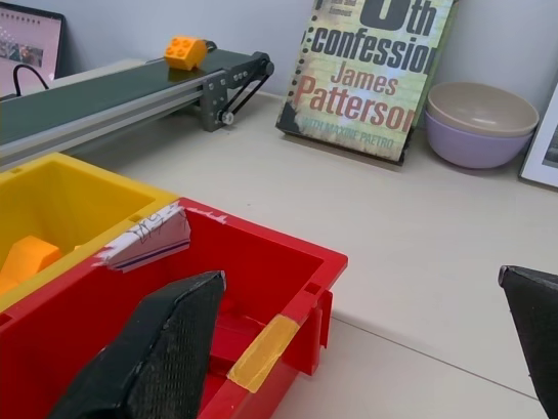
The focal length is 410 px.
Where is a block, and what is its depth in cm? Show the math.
Pixel: (185, 51)
Edge pixels: (166, 50), (205, 56)
Size in pixels = sqrt((205 - 166)**2 + (56 - 50)**2) = 39 px
Real size ~ 4.8 cm
Depth = focal length * real size / size in pixels = 410 * 4.8 / 39 = 50.5 cm
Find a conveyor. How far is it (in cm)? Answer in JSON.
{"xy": [57, 130], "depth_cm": 35.0}
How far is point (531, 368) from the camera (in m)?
0.088
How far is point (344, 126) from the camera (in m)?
0.497
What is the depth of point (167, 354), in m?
0.069
